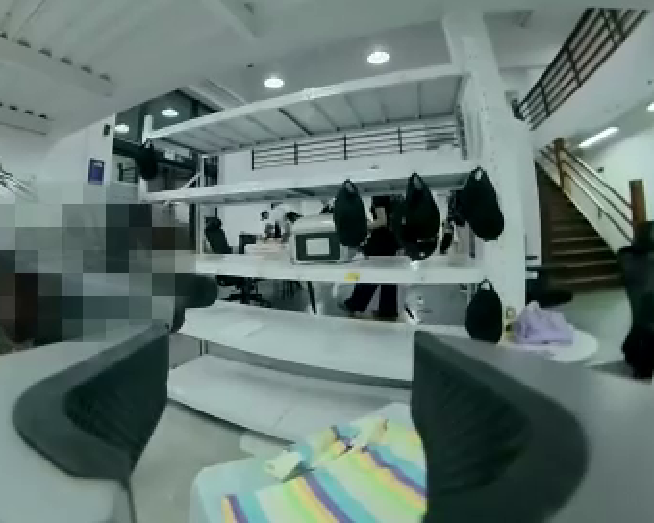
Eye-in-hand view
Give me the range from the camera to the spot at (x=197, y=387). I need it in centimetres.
179.1 centimetres
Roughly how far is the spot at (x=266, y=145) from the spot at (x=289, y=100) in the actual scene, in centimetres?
79.8 centimetres
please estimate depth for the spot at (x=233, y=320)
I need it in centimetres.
175.8 centimetres
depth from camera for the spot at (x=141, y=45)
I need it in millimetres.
1744 millimetres
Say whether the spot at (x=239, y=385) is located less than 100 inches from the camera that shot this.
Yes
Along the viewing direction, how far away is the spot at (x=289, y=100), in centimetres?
123.3 centimetres
